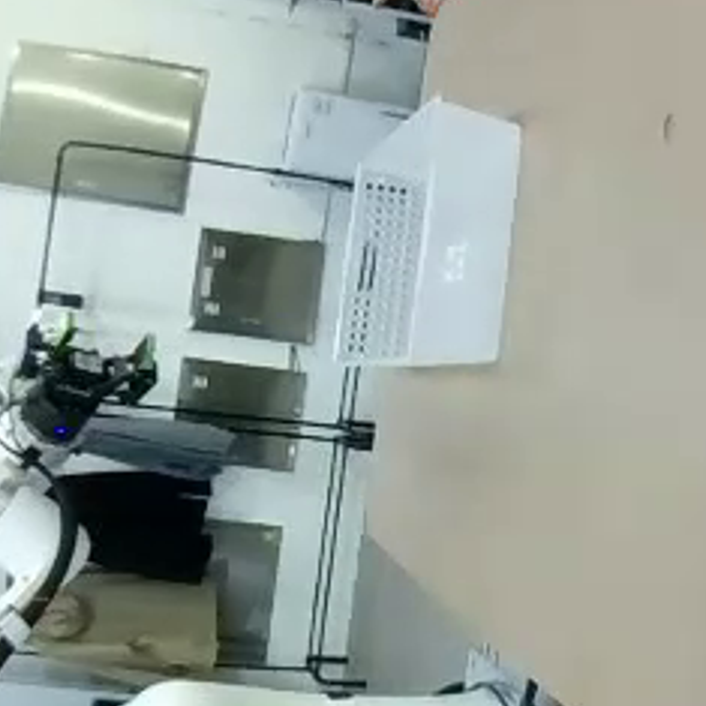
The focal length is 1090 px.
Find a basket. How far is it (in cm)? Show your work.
Pixel: (434, 235)
Endpoints: (415, 363), (443, 104)
Size in pixels = √((443 - 415)² + (363 - 104)²) = 261 px
Actual size ≈ 19.9 cm
Depth = focal length · actual size / size in pixels = 1090 · 19.9 / 261 = 83.1 cm
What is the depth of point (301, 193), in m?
4.115
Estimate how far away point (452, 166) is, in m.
0.807
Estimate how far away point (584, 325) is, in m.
0.696
